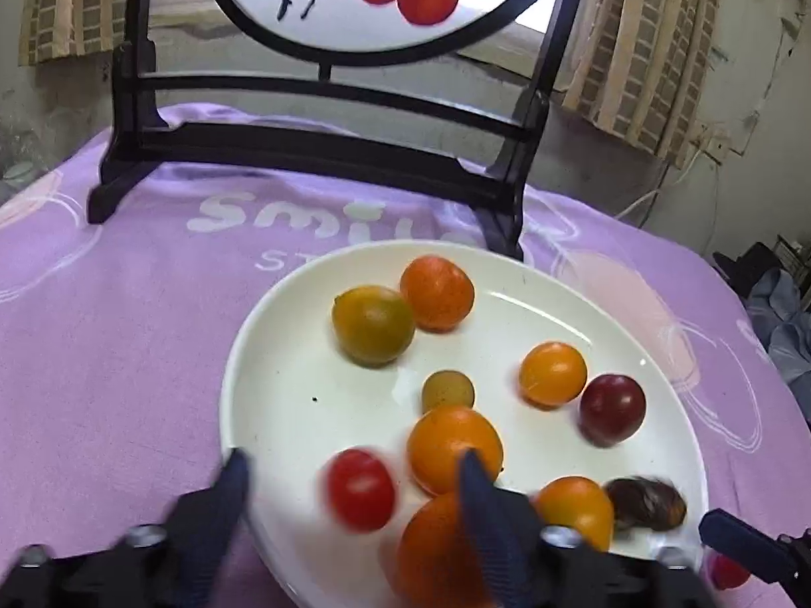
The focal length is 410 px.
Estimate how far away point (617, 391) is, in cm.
18.0
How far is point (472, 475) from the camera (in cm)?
10.3
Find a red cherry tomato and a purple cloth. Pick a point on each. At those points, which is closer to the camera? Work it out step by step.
Red cherry tomato: pixel (360, 486), depth ≈ 13.4 cm
Purple cloth: pixel (39, 395), depth ≈ 16.0 cm
Compare the depths: 13.4 < 16.0
Closer: red cherry tomato
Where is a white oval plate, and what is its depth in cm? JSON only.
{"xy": [293, 405], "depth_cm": 18.2}
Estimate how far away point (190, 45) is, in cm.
69.3
